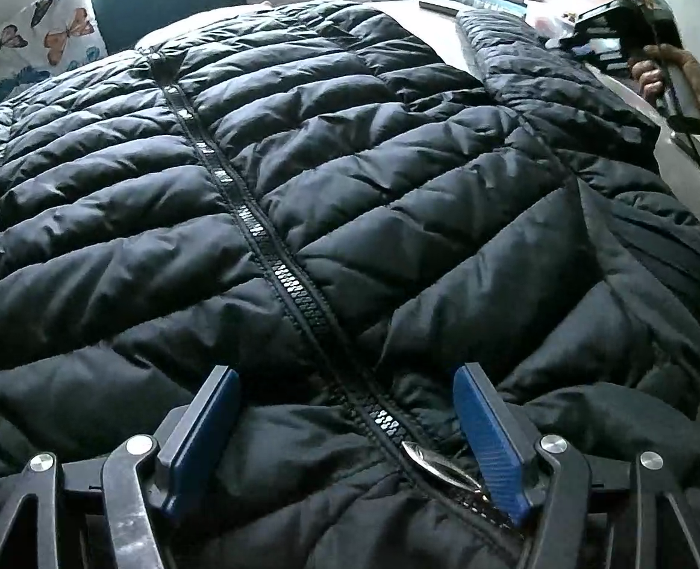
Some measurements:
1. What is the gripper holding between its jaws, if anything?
Nothing
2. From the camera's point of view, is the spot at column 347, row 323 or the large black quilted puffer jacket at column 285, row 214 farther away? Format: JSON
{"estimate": "large black quilted puffer jacket at column 285, row 214"}
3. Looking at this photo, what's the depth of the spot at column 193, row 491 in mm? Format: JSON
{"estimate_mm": 68}
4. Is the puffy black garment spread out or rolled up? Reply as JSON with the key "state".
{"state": "spread out"}
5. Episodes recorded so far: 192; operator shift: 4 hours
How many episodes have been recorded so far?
So far, 192 episodes have been recorded.
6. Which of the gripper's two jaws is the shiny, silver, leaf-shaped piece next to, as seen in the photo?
The shiny silver piece is next to the right-hand jaw.
